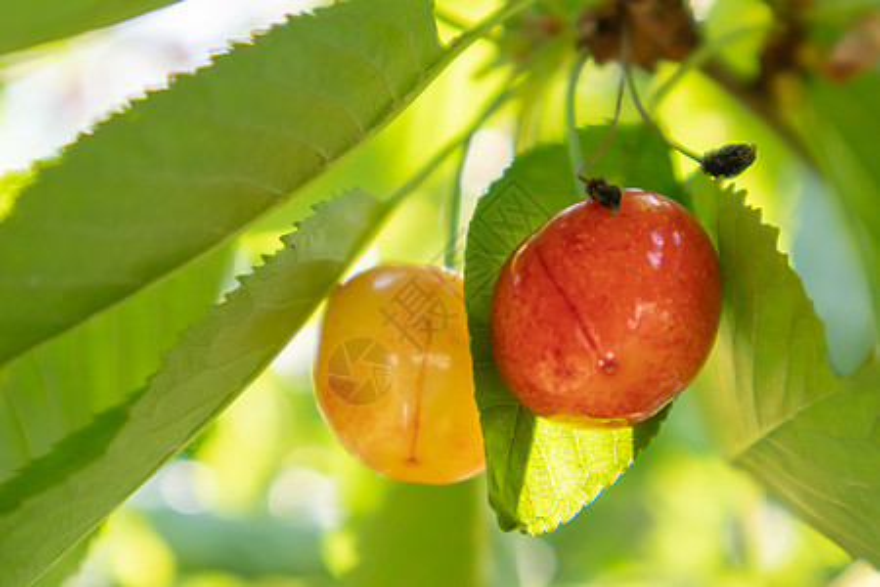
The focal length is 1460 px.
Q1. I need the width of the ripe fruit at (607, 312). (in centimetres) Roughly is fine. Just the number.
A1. 2

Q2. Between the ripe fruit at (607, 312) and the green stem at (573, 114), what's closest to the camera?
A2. ripe fruit

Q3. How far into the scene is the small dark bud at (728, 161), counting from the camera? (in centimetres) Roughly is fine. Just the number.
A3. 13

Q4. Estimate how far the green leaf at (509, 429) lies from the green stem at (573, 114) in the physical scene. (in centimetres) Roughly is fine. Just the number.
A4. 4

